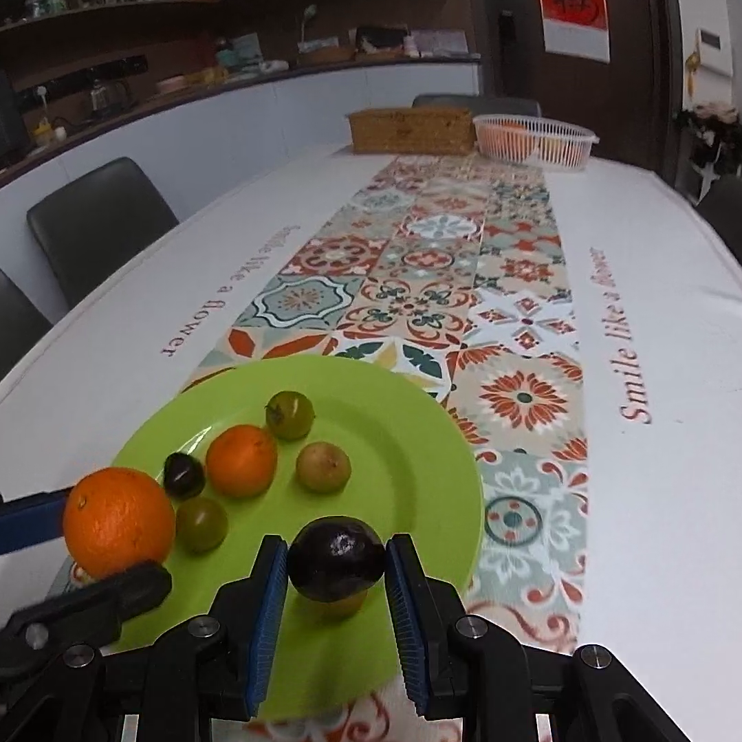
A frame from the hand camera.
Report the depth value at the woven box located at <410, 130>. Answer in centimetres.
Roughly 69.5 centimetres.
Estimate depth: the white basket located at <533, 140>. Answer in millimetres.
The camera is 600 millimetres from the white basket located at <533, 140>.
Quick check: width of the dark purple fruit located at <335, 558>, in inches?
My estimate is 1.0 inches.
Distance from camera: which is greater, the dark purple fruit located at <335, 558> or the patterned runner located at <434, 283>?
the patterned runner
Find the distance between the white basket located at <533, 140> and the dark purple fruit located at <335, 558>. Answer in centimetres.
Roughly 85.4 centimetres in a straight line.
